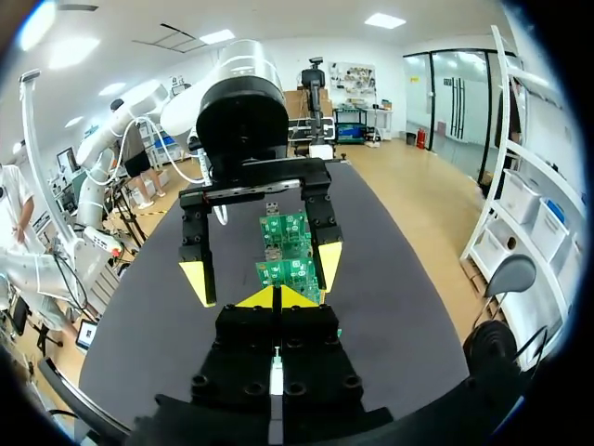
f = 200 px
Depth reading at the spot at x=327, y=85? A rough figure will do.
3.1m

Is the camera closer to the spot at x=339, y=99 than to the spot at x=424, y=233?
nope

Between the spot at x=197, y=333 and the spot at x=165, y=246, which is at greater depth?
the spot at x=165, y=246

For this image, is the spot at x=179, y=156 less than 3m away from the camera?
nope

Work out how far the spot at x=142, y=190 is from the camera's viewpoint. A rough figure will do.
2.2m

